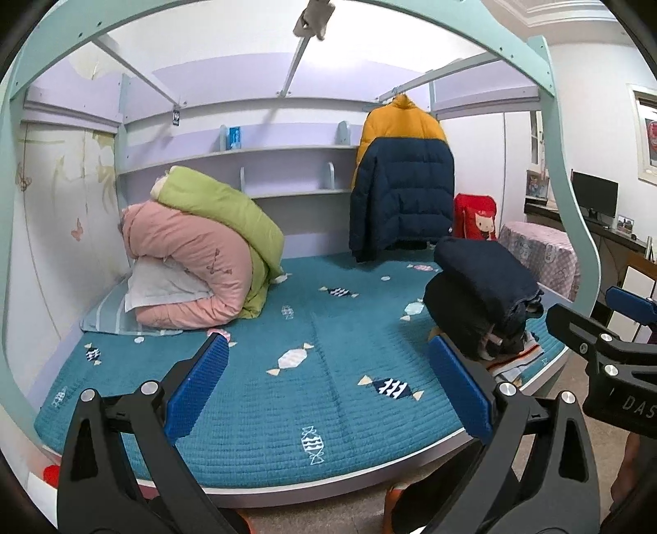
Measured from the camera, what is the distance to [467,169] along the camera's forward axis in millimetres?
1609

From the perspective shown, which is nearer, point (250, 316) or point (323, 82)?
point (250, 316)

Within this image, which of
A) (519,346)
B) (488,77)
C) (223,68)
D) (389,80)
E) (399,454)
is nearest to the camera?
(399,454)

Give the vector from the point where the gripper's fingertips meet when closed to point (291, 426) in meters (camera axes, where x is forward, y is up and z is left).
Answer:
(0.344, -0.324, 0.083)

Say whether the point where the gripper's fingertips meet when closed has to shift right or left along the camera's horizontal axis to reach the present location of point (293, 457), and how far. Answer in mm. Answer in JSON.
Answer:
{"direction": "left", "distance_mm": 70}

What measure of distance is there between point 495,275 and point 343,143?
1.05 metres

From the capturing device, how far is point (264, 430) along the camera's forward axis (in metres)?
0.46

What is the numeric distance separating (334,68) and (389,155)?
0.68 metres

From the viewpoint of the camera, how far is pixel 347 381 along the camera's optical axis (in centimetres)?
60.8

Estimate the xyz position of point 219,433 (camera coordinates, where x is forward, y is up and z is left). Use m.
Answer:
(0.429, -0.376, 0.241)

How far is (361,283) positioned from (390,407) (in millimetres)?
682

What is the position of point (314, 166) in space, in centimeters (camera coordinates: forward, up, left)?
(129.0, 53.0, 7.7)

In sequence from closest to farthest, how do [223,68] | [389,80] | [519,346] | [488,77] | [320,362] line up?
1. [519,346]
2. [320,362]
3. [488,77]
4. [223,68]
5. [389,80]

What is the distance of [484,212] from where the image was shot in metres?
1.59

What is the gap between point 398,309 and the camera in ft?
3.04

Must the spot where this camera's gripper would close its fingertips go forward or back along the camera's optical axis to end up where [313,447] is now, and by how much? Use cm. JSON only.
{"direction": "forward", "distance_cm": 29.2}

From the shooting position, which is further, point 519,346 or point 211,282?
point 211,282

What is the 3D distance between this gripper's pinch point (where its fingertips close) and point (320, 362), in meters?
0.60

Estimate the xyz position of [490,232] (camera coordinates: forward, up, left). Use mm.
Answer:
(1553, 234, -1178)

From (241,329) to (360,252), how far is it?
0.68 meters

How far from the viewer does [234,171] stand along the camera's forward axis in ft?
3.88

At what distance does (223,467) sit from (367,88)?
1.75 m

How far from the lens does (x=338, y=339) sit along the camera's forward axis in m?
0.78

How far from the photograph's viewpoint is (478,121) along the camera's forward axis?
1.50 m

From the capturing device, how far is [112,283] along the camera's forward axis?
0.95 meters

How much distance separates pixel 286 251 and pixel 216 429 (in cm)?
110.7
